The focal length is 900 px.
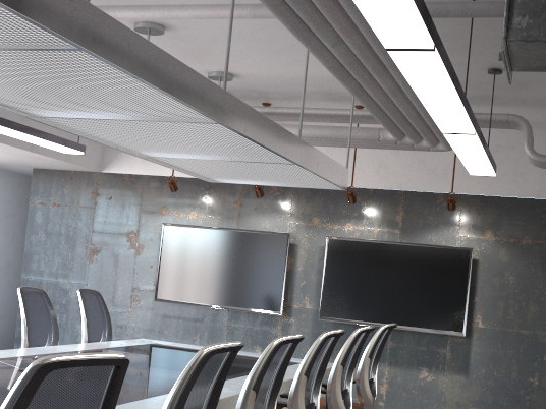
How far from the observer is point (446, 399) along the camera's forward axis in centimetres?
981

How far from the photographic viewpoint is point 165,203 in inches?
435

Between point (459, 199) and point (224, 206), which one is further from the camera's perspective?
point (224, 206)

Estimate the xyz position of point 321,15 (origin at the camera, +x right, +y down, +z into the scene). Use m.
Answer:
(0.25, -0.99, 4.83)

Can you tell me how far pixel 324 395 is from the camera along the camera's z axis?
10.2 m

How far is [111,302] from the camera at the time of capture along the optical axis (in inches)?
438

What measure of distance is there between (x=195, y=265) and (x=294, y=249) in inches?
47.9

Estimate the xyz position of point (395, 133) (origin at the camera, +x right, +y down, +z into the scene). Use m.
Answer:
(1.08, -0.62, 8.08)

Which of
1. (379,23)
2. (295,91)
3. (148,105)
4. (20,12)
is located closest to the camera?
(20,12)

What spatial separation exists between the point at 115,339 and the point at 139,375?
18.7 ft

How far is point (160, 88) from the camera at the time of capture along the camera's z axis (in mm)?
4414

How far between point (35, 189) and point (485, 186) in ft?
18.5

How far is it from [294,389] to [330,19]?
2.08m

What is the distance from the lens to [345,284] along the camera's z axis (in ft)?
33.3

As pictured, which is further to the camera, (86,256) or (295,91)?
(86,256)

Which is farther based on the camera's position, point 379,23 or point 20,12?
point 379,23

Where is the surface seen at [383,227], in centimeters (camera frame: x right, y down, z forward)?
(124, 26, 1022)

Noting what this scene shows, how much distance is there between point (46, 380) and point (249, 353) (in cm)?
530

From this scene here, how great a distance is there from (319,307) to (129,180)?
114 inches

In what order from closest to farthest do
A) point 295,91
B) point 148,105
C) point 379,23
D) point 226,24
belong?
point 379,23 < point 148,105 < point 226,24 < point 295,91

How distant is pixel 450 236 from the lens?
32.8 ft

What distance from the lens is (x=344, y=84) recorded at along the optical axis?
20.6ft

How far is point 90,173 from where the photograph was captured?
11.4 meters
